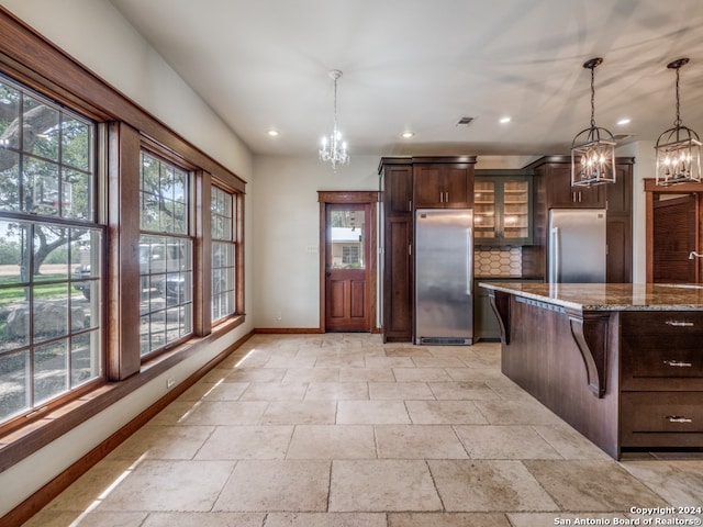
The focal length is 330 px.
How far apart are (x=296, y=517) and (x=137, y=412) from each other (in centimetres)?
150

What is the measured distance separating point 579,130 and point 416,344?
3437 mm

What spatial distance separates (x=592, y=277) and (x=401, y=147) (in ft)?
10.5

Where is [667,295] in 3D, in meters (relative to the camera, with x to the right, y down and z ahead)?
(2.22, 0.23, 2.29)

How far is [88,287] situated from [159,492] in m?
1.27

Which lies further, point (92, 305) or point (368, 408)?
point (368, 408)

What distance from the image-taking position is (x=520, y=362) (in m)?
3.04

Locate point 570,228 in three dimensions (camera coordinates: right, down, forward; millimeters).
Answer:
(2998, -473, 4457)

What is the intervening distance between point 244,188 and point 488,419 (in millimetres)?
3996

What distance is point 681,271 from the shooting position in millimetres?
4809

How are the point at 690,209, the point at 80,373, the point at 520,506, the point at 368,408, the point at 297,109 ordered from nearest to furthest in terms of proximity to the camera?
the point at 520,506 → the point at 80,373 → the point at 368,408 → the point at 297,109 → the point at 690,209

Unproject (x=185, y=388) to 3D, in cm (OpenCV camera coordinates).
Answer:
(-151, 113, 295)

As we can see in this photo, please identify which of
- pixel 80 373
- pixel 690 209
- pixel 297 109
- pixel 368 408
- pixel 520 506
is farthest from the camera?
pixel 690 209

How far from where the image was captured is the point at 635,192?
15.1 ft

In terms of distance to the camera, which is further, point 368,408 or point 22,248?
point 368,408

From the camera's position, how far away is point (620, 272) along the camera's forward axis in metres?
4.58

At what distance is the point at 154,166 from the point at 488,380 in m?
3.64

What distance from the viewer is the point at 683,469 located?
186cm

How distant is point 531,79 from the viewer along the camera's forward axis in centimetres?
289

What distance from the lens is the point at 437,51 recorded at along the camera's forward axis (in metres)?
2.49

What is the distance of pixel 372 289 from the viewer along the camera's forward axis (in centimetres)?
513

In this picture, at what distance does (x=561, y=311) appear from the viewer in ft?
7.82

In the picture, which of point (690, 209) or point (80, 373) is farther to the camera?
point (690, 209)
